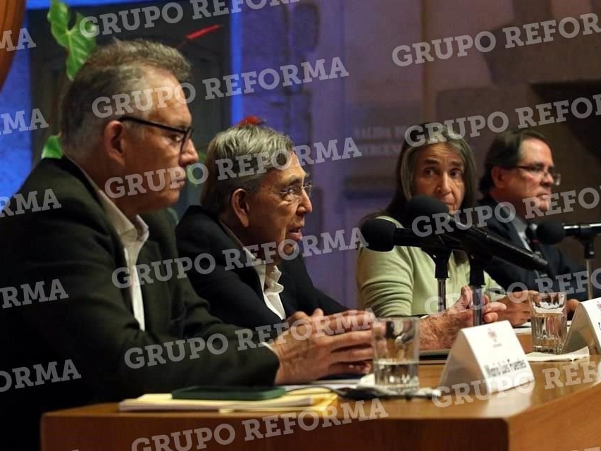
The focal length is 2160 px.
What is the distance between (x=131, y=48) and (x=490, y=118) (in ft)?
24.7

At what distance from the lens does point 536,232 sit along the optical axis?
6.64 m

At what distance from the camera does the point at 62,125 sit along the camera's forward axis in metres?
4.32

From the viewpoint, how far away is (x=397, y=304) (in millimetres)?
6712

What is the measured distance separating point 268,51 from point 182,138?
6683 millimetres

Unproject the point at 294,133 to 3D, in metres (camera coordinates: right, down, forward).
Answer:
(-0.03, -0.47, 11.02)

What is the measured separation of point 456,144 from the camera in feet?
24.4

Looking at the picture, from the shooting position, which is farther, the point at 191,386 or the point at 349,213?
the point at 349,213

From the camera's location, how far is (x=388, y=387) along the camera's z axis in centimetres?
324

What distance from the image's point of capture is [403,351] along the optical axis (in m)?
3.24

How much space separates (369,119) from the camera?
11321 millimetres

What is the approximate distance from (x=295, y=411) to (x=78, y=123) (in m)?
1.45

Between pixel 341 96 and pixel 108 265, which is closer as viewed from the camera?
pixel 108 265

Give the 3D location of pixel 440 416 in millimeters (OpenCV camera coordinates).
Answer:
(181, 246, 2787)

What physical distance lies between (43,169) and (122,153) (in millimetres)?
239

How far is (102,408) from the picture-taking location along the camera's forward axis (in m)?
3.20

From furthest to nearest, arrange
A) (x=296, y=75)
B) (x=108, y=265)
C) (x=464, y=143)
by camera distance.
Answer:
(x=296, y=75), (x=464, y=143), (x=108, y=265)

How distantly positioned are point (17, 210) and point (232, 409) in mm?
899

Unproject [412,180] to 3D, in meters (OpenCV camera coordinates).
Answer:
(0.39, -0.16, 7.47)

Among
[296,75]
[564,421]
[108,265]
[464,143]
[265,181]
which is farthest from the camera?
[296,75]

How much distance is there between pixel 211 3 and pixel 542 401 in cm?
804

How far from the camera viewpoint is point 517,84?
11878mm

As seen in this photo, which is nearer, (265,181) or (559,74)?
(265,181)
